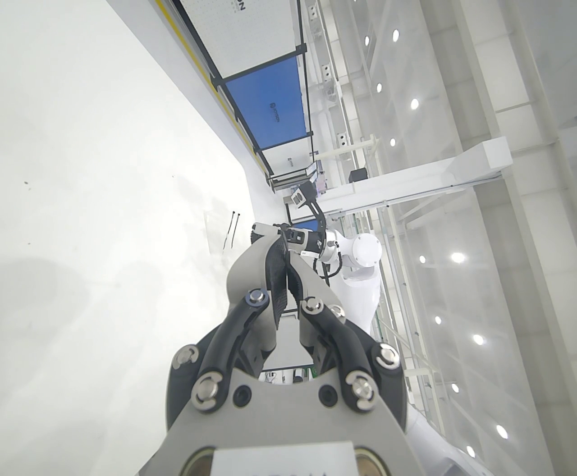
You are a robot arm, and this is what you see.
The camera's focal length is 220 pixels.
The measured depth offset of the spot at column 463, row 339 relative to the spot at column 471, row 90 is 0.76 m.
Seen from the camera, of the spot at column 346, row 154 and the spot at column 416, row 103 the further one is the spot at column 346, row 154.
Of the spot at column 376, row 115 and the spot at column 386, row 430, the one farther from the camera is the spot at column 376, row 115.
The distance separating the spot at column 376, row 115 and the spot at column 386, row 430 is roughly 5.28 m.
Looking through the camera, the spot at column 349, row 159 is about 4.36 m away.
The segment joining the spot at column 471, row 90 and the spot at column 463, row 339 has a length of 3.61 m.
